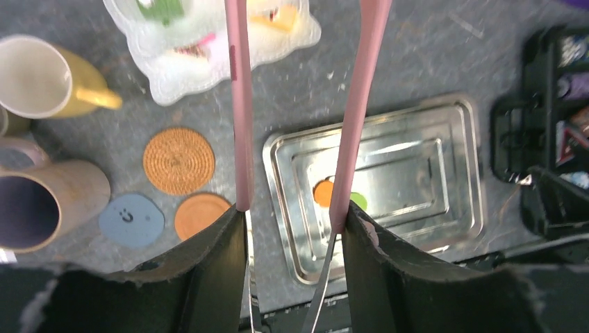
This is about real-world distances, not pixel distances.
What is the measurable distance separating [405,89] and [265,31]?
230mm

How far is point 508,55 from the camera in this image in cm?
48.2

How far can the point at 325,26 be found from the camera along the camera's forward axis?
17.21 inches

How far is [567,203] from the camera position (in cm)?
37.7

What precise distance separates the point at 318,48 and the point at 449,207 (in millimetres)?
338

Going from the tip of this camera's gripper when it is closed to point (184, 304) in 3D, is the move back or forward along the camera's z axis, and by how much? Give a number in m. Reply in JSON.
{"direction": "back", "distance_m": 0.090}

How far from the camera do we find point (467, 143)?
0.49m

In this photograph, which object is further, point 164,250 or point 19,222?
point 164,250

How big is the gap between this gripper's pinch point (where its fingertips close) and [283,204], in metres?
0.32

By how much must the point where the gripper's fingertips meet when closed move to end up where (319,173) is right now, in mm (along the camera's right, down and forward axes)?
(33, -10, 319)

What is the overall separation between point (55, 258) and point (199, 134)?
279 millimetres

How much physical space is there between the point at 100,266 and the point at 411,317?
0.52m

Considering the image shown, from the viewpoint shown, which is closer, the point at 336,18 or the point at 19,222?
the point at 19,222

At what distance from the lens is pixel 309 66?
0.44m

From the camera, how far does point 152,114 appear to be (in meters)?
0.42

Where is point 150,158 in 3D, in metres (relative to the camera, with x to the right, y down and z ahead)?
(-0.212, -0.013, 0.427)

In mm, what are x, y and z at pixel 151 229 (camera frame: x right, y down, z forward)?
(-220, 93, 445)

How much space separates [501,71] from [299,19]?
1.119 feet

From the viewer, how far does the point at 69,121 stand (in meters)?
0.41

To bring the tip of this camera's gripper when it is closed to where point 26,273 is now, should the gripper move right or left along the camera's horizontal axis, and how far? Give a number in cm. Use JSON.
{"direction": "left", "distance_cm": 2.9}

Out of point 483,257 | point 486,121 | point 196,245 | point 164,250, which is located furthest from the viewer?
point 483,257

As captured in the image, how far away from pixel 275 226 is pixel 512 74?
46.0 centimetres

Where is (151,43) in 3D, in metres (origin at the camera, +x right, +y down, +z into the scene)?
(-0.139, -0.118, 0.282)

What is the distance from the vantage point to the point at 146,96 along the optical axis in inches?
16.45

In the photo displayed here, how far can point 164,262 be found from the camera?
7.6 centimetres

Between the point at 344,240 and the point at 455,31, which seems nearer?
the point at 344,240

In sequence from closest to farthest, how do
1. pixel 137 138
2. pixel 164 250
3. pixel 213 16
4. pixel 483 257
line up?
1. pixel 213 16
2. pixel 137 138
3. pixel 164 250
4. pixel 483 257
